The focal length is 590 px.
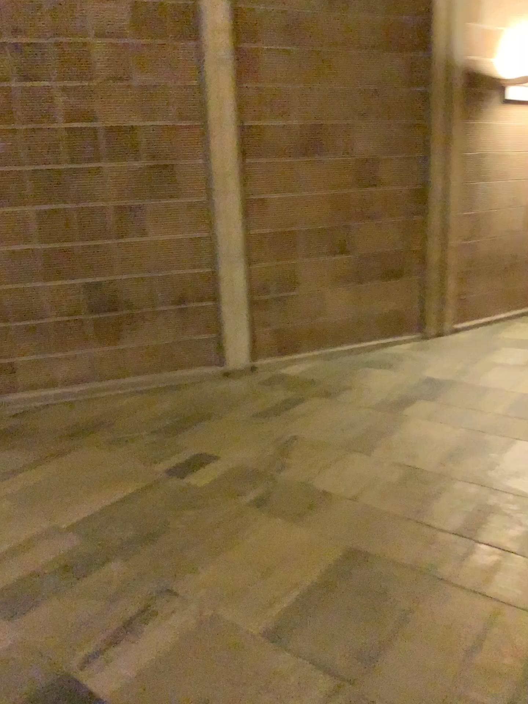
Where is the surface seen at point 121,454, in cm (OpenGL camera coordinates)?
(-79, -61, -327)

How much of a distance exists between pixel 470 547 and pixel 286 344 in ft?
9.09

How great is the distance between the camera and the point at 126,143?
4008mm

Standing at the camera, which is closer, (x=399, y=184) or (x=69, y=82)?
(x=69, y=82)

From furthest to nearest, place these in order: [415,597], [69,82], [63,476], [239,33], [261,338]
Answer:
[261,338] → [239,33] → [69,82] → [63,476] → [415,597]

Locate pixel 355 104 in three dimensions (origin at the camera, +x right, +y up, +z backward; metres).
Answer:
(0.73, 1.90, -4.64)

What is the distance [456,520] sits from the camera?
2465 millimetres

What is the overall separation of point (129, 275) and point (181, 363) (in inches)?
30.7

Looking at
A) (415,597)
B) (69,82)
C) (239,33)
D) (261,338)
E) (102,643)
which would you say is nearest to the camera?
(102,643)

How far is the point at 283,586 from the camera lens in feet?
6.89

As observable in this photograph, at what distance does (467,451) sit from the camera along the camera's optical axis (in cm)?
308

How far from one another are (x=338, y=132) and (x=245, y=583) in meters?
3.64

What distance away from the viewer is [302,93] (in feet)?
14.6

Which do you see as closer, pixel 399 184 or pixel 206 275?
pixel 206 275

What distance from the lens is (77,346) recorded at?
4.21 metres

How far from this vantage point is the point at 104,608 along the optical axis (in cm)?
203

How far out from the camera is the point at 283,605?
2.00 meters

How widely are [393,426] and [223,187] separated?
2.13m

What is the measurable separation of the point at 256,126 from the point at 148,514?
296cm

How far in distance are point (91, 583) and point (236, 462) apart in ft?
3.57

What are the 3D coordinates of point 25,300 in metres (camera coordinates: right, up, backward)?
(-1.64, 0.31, -4.03)

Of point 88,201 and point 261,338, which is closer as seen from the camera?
point 88,201

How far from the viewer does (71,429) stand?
3668 mm
